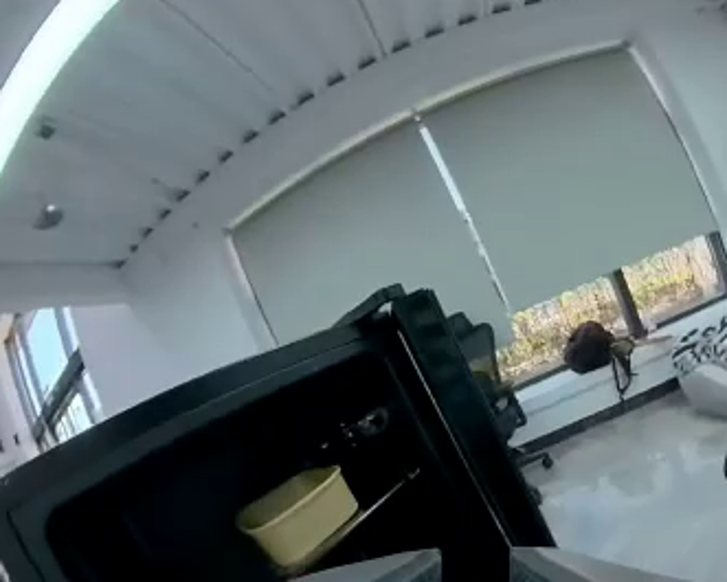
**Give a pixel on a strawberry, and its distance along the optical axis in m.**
Can't see any strawberry

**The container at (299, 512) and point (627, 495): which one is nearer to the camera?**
The container at (299, 512)

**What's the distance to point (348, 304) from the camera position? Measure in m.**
2.46 meters

